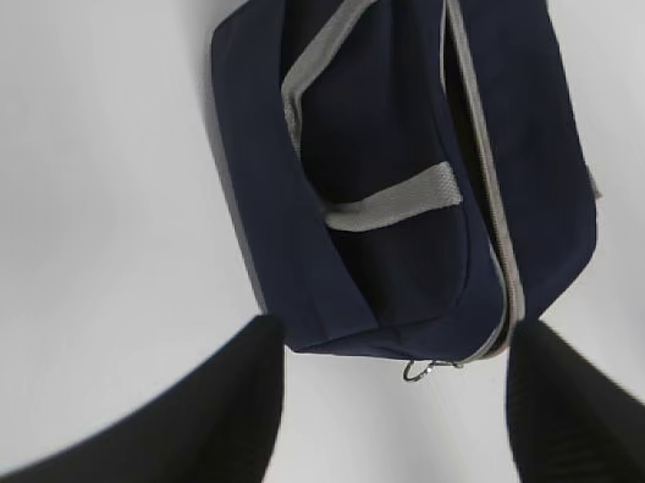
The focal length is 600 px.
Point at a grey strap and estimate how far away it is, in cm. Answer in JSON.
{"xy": [433, 189], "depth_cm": 25.8}
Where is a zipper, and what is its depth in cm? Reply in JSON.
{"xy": [503, 256], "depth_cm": 27.9}
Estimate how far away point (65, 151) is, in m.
0.34
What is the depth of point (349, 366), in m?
0.40
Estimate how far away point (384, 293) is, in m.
0.30
